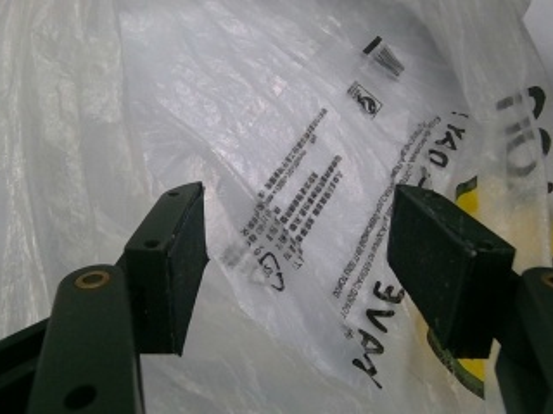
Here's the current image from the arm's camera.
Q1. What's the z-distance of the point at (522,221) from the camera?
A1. 0.174 meters.

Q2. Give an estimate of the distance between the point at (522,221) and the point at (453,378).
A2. 0.078 meters.

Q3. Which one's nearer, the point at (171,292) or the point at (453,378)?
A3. The point at (171,292).

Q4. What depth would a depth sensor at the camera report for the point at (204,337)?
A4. 0.137 meters.

